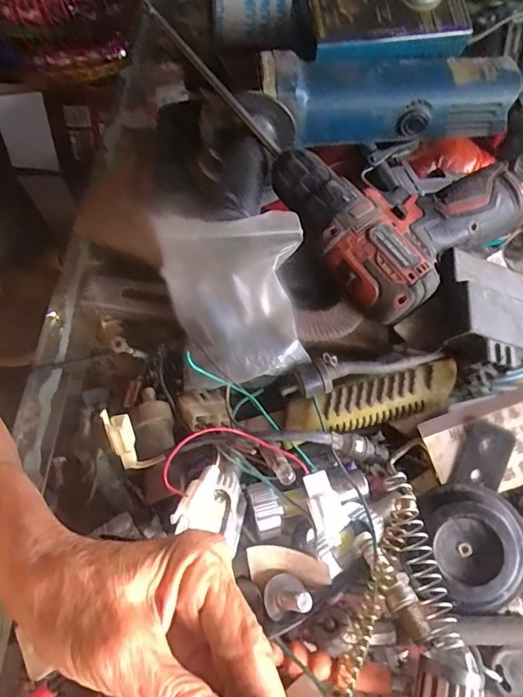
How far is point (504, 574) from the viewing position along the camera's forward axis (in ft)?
0.862

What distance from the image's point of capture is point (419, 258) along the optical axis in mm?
326

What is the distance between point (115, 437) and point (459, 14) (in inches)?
18.21

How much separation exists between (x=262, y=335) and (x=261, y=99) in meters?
0.207

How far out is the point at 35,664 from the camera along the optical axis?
0.831 ft

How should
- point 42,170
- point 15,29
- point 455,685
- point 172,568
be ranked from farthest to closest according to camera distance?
point 15,29, point 42,170, point 455,685, point 172,568

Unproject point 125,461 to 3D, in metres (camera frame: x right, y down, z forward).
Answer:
(-0.079, 0.066, 0.287)

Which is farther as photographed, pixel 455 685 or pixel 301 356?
pixel 301 356

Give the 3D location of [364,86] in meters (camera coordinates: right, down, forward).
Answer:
(0.088, -0.224, 0.424)

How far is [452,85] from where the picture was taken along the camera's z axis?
40.6cm

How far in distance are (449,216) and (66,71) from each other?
116.8cm

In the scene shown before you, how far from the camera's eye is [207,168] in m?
0.466

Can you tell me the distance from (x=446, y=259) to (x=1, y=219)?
1235 mm

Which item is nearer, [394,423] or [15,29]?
[394,423]

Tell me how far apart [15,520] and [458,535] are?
230 millimetres

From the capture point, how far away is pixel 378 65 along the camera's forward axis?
1.407 feet

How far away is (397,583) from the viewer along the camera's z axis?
259 mm

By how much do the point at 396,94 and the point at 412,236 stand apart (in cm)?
14.9

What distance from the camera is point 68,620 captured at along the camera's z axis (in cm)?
18.7

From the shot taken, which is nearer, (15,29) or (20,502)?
(20,502)

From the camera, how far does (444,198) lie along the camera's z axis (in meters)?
0.365

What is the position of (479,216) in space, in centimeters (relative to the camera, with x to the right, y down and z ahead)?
(16.1, -9.8, 36.6)

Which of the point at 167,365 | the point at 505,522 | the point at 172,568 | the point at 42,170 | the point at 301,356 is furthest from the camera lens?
the point at 42,170
